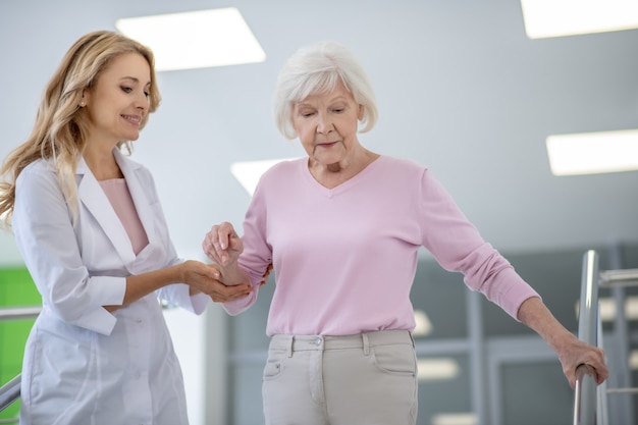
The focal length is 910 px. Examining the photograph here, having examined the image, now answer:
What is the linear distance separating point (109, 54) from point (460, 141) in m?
4.99

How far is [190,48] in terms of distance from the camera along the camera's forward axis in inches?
225

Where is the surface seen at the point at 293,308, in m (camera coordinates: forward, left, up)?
(2.16, 0.06, -0.23)

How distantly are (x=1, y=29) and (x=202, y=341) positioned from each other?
5.23 metres

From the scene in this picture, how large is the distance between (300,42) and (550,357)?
18.1 feet

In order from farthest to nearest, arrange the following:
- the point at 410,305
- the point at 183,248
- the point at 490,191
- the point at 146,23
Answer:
the point at 183,248 > the point at 490,191 > the point at 146,23 > the point at 410,305

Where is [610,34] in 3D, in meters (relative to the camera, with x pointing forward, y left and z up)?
(5.47, -1.76, 1.08)

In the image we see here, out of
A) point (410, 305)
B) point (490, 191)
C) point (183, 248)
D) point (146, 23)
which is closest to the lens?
point (410, 305)

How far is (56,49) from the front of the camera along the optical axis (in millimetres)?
5824

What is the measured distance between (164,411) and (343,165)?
2.56ft

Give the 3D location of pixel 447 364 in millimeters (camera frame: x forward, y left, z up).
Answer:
(9992, -1422, -1674)

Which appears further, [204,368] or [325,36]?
[204,368]

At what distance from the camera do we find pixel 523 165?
25.2 feet

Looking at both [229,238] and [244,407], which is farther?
[244,407]

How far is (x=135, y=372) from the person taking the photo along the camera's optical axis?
2289mm

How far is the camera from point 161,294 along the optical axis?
8.79 feet

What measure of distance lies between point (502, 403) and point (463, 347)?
730 millimetres

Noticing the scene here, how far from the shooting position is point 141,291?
2277mm

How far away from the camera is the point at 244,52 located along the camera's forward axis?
5.80 m

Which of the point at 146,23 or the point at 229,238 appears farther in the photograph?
the point at 146,23

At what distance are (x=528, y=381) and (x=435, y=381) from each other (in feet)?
3.26

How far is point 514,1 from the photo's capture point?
5.14m

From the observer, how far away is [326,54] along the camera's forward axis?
7.36 ft
